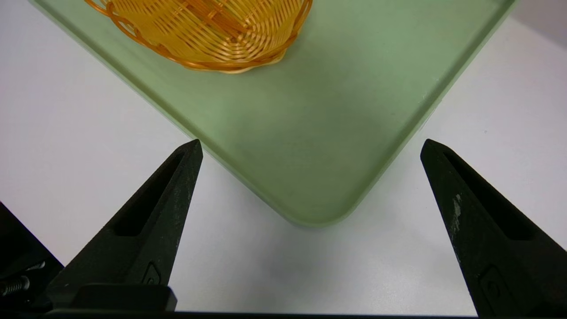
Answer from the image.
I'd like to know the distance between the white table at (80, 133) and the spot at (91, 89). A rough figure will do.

approximately 4 cm

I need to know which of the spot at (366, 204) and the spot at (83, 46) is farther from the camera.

the spot at (83, 46)

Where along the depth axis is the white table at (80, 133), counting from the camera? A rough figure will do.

approximately 23 cm

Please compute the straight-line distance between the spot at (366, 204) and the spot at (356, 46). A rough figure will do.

approximately 12 cm

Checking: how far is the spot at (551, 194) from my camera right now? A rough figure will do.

approximately 20 cm

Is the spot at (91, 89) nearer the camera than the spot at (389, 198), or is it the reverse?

the spot at (389, 198)

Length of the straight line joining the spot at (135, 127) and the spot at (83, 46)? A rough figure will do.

approximately 9 cm

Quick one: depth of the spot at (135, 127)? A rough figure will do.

approximately 23 cm

